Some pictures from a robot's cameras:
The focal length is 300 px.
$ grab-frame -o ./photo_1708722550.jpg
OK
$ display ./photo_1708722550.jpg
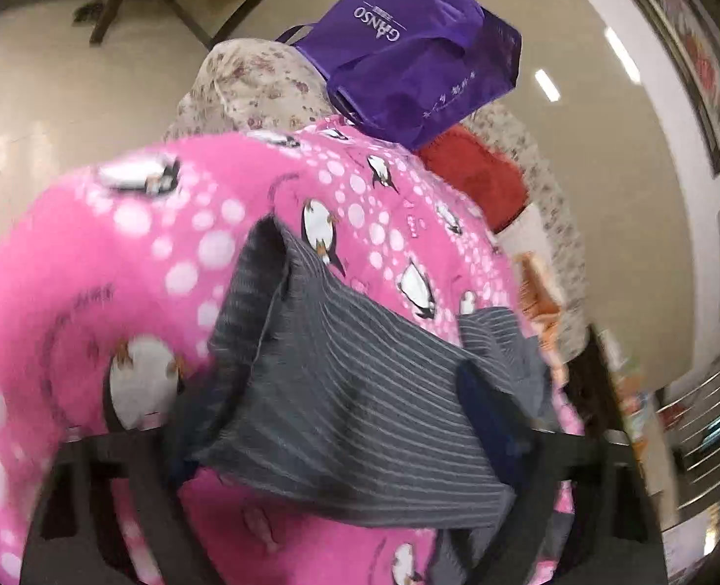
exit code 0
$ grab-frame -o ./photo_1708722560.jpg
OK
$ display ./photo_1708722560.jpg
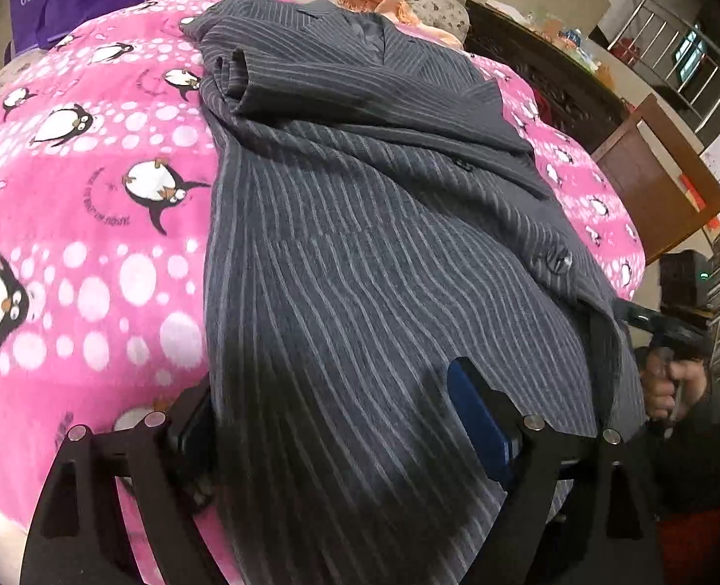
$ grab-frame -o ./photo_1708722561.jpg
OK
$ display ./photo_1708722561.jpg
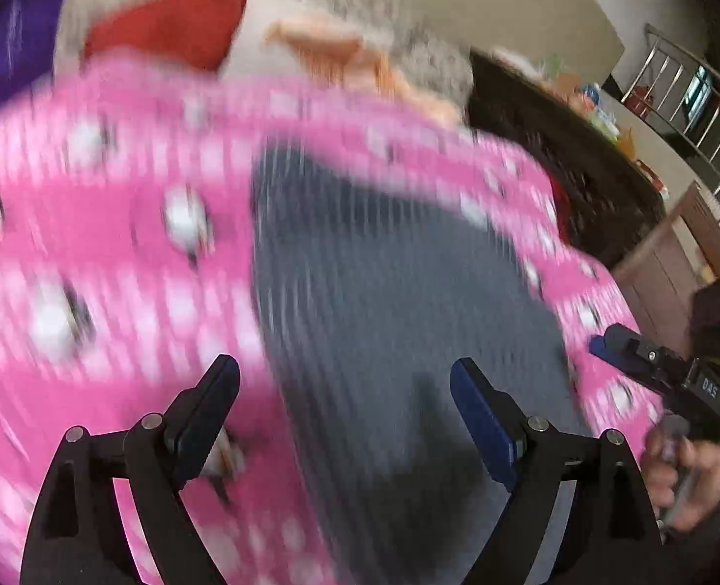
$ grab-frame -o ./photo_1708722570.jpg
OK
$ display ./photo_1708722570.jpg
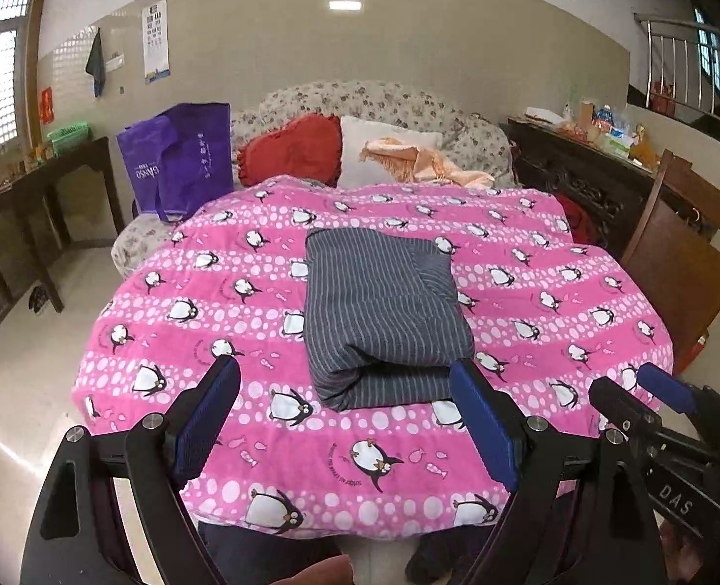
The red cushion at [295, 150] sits 39.9 inches from the camera.
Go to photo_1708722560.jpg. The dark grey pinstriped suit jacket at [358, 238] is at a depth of 6.2 inches.
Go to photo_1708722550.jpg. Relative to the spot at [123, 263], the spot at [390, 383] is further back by 3.1 inches.
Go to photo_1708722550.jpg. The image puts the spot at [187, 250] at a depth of 4.4 inches.
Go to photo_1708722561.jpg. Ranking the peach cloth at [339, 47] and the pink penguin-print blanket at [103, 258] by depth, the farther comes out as the peach cloth.
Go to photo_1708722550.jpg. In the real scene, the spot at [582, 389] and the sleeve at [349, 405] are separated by 58.9 inches, point to point.
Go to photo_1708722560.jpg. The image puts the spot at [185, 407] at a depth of 3.0 inches.
